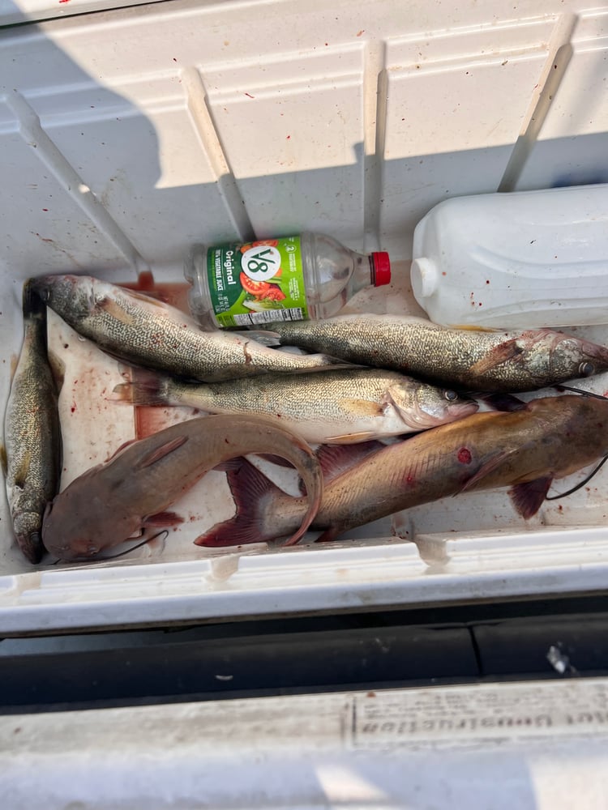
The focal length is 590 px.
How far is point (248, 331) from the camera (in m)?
0.698
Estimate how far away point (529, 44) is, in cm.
48.5
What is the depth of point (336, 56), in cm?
48.4
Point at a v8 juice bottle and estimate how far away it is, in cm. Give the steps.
Pixel: (278, 280)
Edges: (190, 290), (390, 267)
Size in the image = sqrt((390 - 190)^2 + (290 - 267)^2) = 201 px
True size: about 22.3 cm
Distance from the camera = focal length * true size / size in the image = 590 * 22.3 / 201 = 65.5 cm
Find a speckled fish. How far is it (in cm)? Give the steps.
Pixel: (314, 400)
Edges: (114, 390), (474, 410)
Size in the image = sqrt((474 - 114)^2 + (410 - 390)^2) = 361 px
True size: about 41.2 cm
Distance from the camera = focal length * true size / size in the image = 590 * 41.2 / 361 = 67.3 cm
